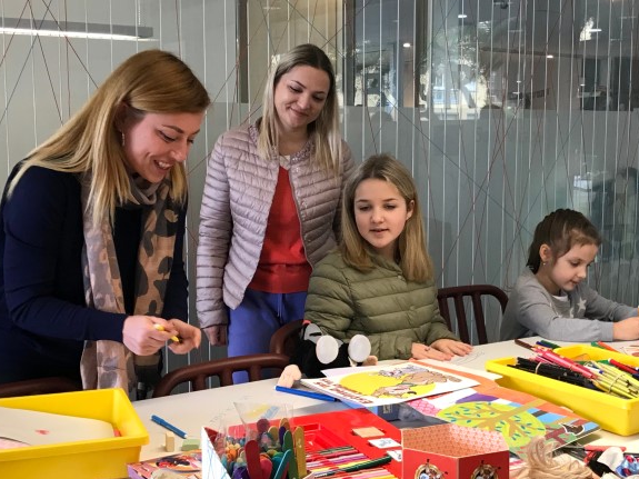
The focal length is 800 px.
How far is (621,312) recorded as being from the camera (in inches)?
104

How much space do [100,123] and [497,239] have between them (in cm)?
229

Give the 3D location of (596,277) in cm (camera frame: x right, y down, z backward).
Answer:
(135, 19, -391)

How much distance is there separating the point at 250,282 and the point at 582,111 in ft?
6.79

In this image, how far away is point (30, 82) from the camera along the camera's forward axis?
8.12ft

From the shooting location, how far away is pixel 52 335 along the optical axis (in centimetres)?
164

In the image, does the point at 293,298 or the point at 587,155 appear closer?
the point at 293,298

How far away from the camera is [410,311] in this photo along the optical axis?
2222mm

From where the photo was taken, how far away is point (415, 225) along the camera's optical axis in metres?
2.31

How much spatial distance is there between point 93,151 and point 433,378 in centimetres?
83

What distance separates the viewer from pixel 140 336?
1.51 meters

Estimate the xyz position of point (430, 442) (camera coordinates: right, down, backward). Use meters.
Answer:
(0.14, 0.26, -1.02)

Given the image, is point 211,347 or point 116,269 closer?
point 116,269

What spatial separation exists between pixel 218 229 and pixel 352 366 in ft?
2.83

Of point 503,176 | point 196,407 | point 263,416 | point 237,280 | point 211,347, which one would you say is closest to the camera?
point 263,416

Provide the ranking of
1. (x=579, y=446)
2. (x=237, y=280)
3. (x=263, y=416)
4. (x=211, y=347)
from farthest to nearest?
(x=211, y=347) > (x=237, y=280) > (x=579, y=446) > (x=263, y=416)

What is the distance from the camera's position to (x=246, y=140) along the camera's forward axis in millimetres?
2445

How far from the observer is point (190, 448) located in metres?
1.30

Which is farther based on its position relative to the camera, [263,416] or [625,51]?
[625,51]

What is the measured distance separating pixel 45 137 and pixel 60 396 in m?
1.32

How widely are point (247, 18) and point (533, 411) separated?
6.27 ft

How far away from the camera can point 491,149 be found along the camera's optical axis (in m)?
3.50

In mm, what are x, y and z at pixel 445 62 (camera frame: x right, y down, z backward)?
(521, -733, -3326)
